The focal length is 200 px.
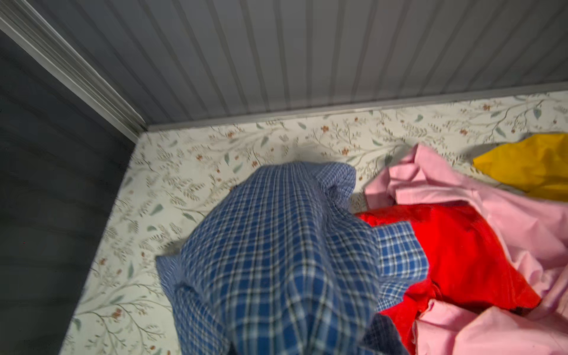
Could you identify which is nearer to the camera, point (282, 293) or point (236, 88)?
point (282, 293)

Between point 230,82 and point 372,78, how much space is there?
0.334m

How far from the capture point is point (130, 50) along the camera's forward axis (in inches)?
15.87

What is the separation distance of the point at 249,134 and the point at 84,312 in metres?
0.454

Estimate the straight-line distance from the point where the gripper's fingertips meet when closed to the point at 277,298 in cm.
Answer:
3.3

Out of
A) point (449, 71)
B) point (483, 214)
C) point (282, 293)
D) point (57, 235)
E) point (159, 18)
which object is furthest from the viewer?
point (449, 71)

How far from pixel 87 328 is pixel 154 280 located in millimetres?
127

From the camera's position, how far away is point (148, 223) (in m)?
0.427

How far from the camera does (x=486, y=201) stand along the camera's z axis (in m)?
0.302

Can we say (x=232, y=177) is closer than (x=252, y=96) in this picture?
Yes

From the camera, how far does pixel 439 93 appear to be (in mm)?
510

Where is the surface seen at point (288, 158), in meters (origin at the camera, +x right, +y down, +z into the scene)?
(0.010, -0.040, 0.457)

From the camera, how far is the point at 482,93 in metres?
0.481

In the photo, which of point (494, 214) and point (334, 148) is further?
point (334, 148)

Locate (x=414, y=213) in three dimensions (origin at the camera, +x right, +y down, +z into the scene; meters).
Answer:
(0.198, 0.051, 0.302)

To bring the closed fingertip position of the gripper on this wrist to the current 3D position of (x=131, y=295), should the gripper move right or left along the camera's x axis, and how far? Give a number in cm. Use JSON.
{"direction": "left", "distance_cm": 28.2}

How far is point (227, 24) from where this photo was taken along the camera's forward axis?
0.367m

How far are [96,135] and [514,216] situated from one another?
82.0 cm

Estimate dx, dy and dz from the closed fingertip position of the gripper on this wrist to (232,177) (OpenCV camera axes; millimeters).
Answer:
(-117, -51, 359)

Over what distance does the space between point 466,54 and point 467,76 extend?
67 millimetres

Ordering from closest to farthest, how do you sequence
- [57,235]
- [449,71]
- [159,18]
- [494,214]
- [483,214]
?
1. [483,214]
2. [494,214]
3. [159,18]
4. [57,235]
5. [449,71]

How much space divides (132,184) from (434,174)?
634 millimetres

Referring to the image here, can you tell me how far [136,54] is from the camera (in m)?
0.410

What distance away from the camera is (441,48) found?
1.350ft

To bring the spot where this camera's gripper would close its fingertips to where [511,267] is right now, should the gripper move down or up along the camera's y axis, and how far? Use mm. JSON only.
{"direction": "down", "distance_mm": 53}

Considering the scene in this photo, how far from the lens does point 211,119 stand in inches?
21.96

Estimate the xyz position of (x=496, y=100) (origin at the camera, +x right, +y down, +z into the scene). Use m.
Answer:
(0.491, -0.167, 0.459)
